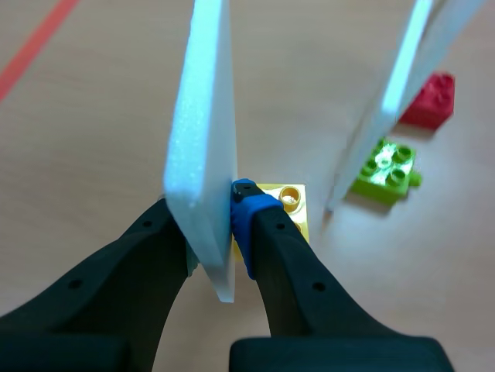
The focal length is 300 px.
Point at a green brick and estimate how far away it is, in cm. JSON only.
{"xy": [387, 174], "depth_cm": 17.8}
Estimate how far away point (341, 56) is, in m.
0.250
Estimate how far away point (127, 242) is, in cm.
7.9
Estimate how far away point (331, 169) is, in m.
0.209
